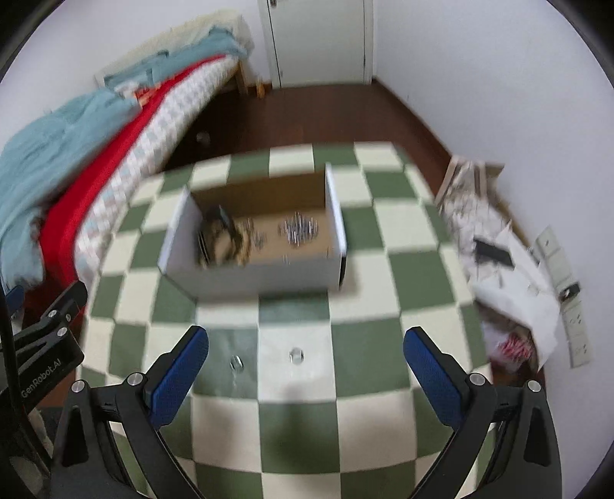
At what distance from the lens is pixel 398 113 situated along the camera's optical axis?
1.351 metres

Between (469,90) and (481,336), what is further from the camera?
(469,90)

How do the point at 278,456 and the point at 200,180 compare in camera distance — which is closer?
the point at 278,456

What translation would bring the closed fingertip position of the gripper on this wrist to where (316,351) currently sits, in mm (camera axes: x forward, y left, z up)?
(94, -9, -53)

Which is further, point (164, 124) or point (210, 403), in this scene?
point (164, 124)

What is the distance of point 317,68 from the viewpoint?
5.250 feet

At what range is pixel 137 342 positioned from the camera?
0.769 ft

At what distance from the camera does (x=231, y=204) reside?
292 mm

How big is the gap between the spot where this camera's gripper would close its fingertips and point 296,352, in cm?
11.0

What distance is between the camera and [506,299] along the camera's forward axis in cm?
41.0

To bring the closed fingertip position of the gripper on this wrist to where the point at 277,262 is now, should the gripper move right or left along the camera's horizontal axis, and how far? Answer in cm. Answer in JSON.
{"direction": "left", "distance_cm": 2.5}

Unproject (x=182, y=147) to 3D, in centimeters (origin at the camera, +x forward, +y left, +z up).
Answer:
(130.3, 82.4, 75.8)

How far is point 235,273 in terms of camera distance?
213 millimetres

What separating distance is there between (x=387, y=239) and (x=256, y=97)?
2.020m

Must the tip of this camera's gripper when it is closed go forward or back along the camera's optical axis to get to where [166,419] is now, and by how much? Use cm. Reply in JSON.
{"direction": "back", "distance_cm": 7.0}

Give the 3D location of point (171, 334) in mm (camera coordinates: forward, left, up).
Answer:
(240, 160, -87)

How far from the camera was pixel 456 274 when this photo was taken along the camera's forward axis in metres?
0.251

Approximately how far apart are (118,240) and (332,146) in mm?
429

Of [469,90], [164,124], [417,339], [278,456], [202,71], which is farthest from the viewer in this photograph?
[202,71]

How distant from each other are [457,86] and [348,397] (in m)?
1.248

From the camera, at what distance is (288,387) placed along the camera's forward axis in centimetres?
20.7

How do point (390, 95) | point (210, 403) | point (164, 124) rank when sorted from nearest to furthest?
1. point (210, 403)
2. point (164, 124)
3. point (390, 95)

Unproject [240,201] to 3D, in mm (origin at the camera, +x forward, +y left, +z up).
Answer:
(289, 84, 76)

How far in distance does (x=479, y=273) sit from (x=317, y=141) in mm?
1031

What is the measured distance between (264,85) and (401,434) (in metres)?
2.395

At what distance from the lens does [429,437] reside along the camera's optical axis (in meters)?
0.162
